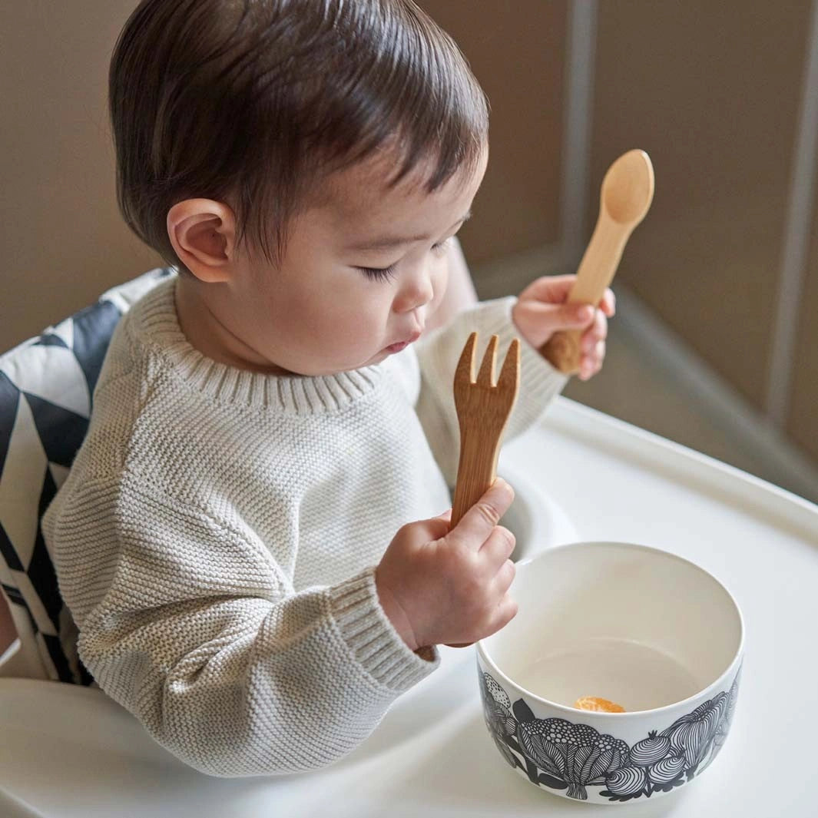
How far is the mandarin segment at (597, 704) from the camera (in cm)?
62.0
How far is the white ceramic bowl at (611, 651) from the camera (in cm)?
63.3
